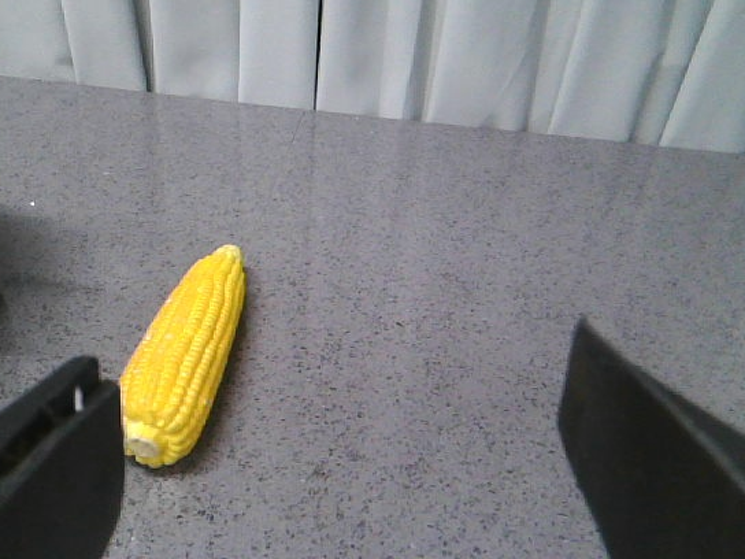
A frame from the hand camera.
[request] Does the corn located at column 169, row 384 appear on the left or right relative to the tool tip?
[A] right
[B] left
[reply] [B]
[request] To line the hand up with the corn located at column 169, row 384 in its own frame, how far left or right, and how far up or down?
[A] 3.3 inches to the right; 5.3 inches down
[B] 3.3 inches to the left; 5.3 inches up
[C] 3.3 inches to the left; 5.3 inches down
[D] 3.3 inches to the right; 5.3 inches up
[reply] [C]
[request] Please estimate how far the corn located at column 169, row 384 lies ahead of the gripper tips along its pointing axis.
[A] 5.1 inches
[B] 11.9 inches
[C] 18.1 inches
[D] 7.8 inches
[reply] [D]
